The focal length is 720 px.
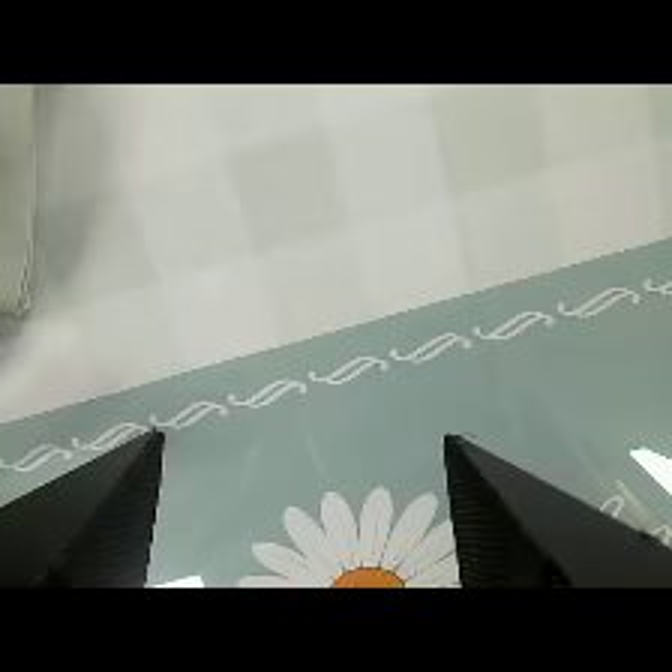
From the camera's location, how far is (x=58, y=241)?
27.7 cm

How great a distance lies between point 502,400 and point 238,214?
0.133 m

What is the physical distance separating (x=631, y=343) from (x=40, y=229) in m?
0.240

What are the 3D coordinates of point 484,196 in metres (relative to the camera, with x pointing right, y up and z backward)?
(0.066, 0.058, -0.276)

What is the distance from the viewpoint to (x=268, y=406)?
11.85 inches

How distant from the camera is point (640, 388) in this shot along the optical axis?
0.993 ft

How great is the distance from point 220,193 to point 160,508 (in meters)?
0.138

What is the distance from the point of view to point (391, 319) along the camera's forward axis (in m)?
0.291

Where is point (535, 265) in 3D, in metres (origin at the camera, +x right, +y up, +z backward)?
(0.088, 0.033, -0.285)

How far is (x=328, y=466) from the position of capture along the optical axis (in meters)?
0.310

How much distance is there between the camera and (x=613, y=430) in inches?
12.14

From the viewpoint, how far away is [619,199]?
0.278 m

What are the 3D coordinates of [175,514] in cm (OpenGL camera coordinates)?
(-6.0, -7.3, -31.6)

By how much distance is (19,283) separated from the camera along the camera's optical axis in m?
0.281

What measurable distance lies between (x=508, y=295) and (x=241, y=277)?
10.7 centimetres

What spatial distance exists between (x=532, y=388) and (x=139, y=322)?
0.164 metres

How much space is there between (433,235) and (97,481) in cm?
21.0

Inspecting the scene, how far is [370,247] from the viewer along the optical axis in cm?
28.1
